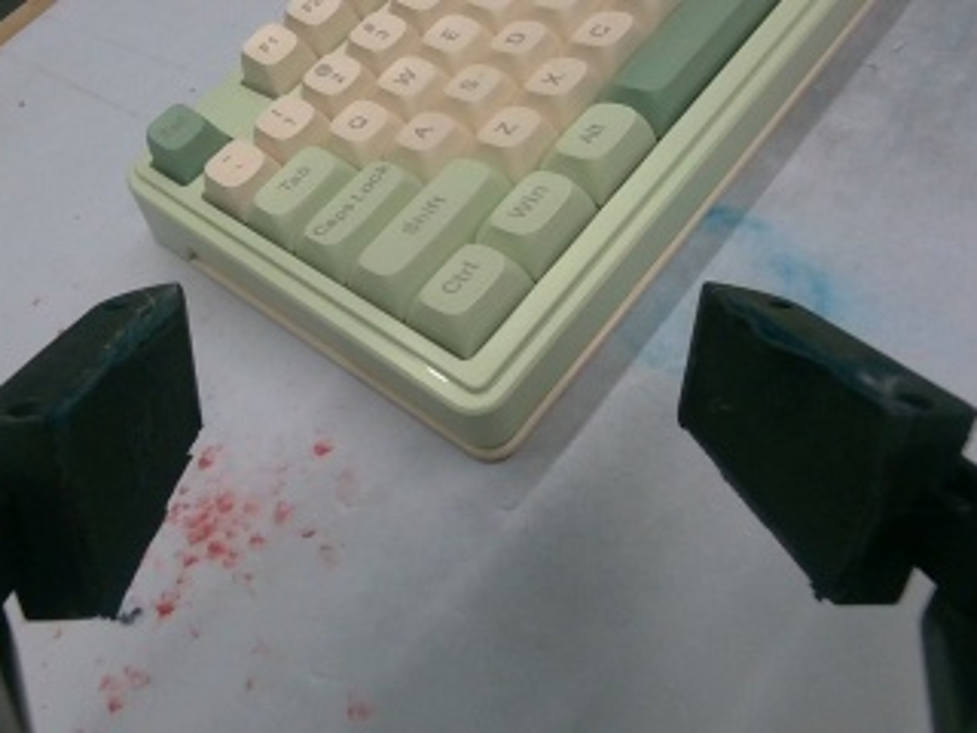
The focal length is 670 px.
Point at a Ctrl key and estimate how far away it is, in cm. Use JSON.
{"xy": [465, 300], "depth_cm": 13.3}
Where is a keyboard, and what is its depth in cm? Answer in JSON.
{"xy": [447, 166], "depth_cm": 15.4}
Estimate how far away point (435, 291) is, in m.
0.137
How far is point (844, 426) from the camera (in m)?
0.074
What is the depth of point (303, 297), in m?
0.156
